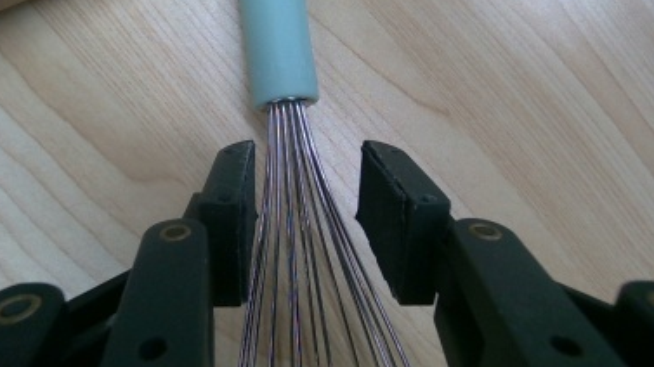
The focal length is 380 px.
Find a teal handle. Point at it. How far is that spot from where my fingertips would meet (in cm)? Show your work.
Where the fingertips would meet: pixel (316, 189), depth ~ 11.2 cm
Teal handle: pixel (273, 23), depth ~ 11.4 cm
Forward = object depth - fingertip depth = 11.4 - 11.2 = 0.2 cm
Right of the fingertips ~ -1.3 cm
Down from the fingertips ~ -5.0 cm
Total distance = sqrt(forward**2 + right**2 + down**2) = sqrt(0.2**2 + (-1.3)**2 + (-5.0)**2) = 5.2 cm
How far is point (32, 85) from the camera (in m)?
0.131
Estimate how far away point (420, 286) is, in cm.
8.1
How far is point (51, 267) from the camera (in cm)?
13.1
